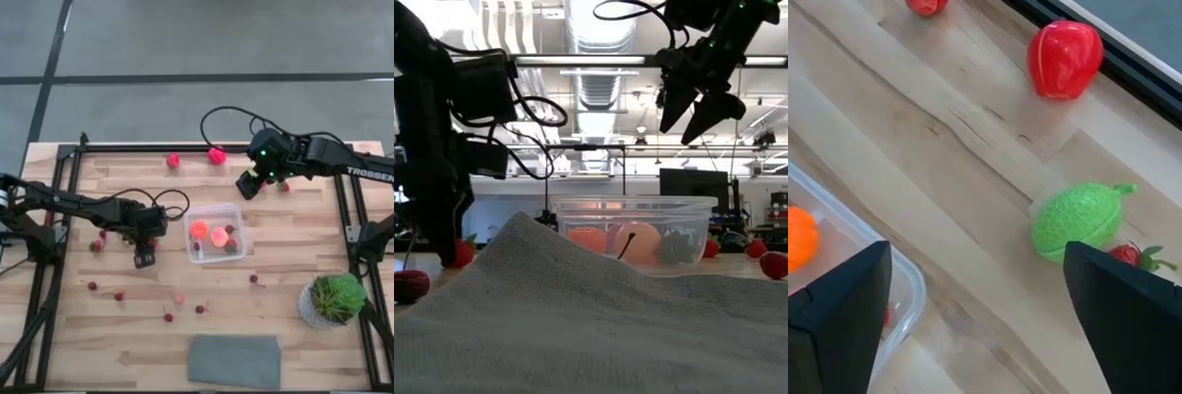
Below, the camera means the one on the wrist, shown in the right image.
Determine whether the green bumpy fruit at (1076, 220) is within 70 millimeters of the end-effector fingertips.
Nope
